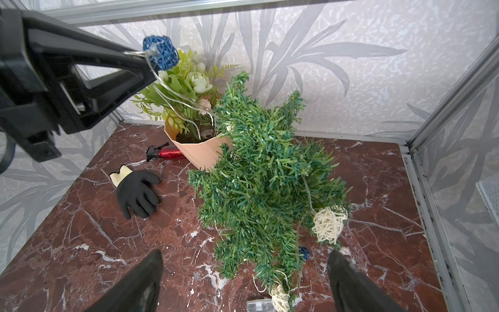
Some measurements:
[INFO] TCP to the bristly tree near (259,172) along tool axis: 0.099 metres
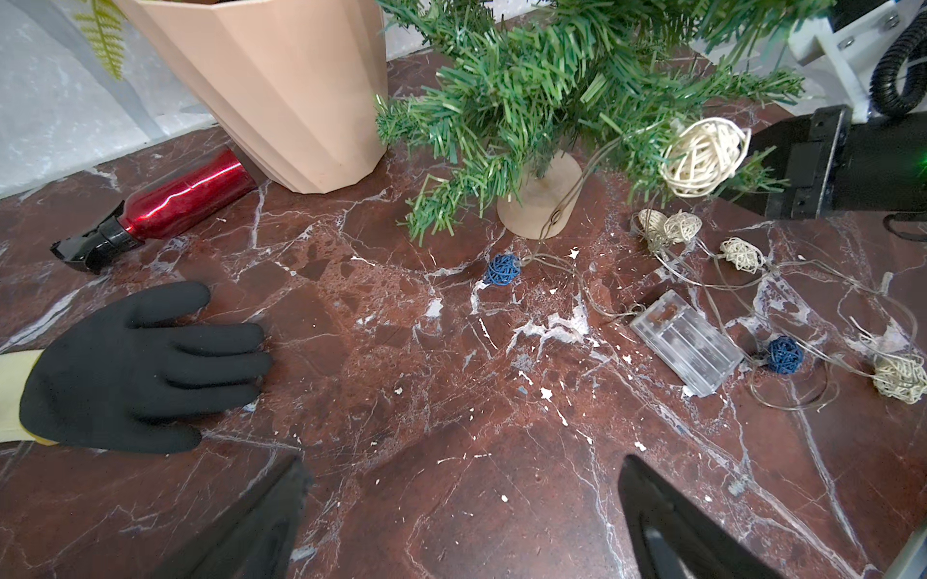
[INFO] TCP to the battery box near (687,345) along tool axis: 0.168 metres
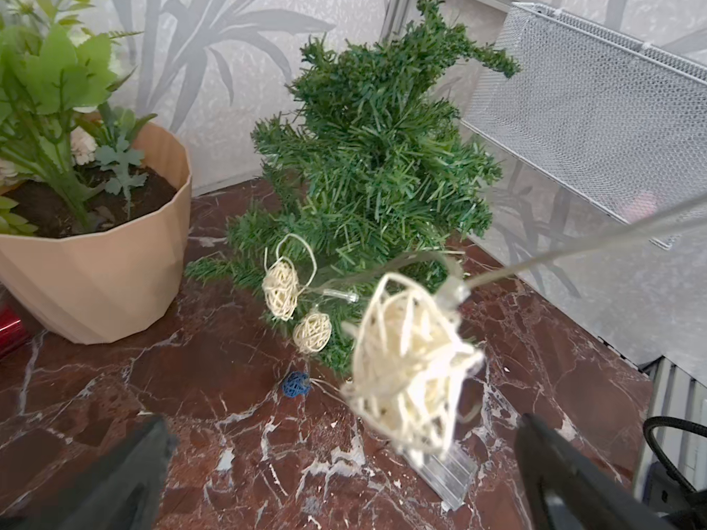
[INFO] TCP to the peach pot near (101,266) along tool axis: 0.203 metres
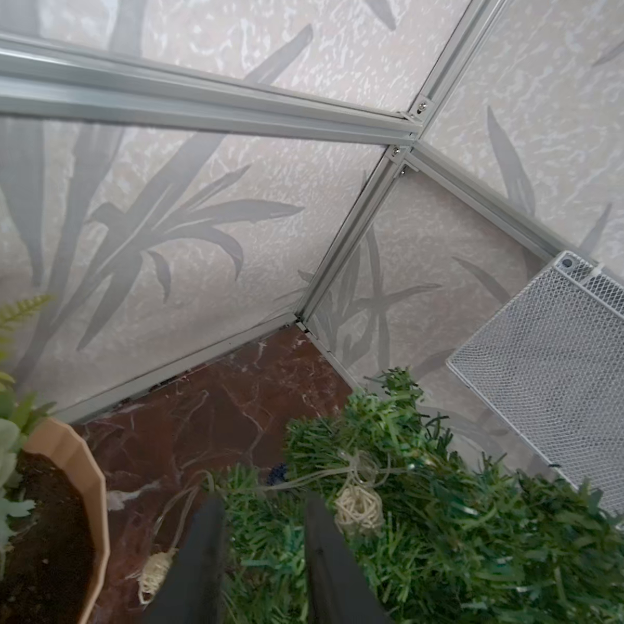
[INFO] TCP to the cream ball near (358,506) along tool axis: 0.073 metres
